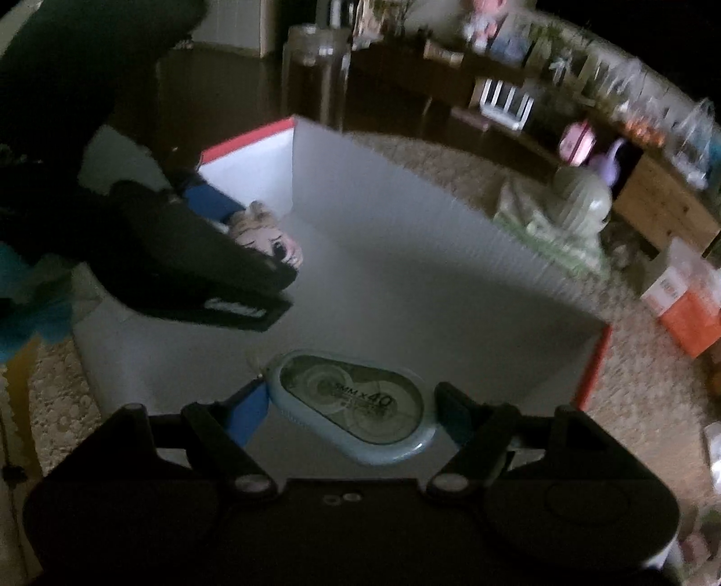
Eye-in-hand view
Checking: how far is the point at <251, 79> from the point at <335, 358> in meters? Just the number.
2.50
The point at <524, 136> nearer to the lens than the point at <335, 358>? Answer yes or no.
No.
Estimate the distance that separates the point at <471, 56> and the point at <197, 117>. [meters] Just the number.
1.51
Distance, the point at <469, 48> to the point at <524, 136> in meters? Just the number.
0.55
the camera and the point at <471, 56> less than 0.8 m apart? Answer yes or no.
No.
